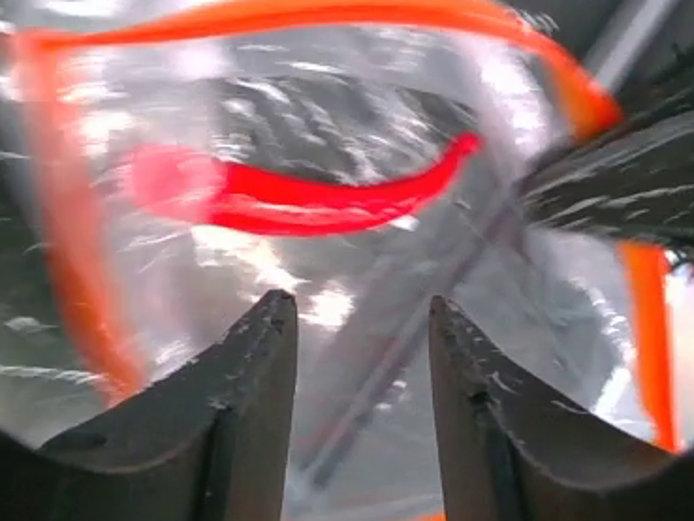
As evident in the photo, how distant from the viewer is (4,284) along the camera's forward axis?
29.8cm

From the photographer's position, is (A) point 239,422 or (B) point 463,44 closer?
(A) point 239,422

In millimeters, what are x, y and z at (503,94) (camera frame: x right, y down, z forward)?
(31, -33, 144)

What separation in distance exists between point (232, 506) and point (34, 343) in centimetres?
25.0

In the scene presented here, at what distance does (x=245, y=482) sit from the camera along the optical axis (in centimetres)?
9.1

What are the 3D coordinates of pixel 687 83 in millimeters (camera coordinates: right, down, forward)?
(62, -32, 129)

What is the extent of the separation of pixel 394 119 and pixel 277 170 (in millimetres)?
62

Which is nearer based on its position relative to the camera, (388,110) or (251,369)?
(251,369)

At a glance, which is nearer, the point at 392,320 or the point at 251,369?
the point at 251,369

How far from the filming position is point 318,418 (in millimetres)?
359

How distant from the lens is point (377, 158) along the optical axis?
0.350 m

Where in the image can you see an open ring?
(335,8)

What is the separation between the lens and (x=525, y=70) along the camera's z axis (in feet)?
0.454

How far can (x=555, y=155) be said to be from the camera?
149 millimetres

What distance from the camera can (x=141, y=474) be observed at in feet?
0.168

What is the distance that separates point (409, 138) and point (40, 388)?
19.7 cm

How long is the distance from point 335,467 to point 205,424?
29.5 centimetres

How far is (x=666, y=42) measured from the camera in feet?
1.321
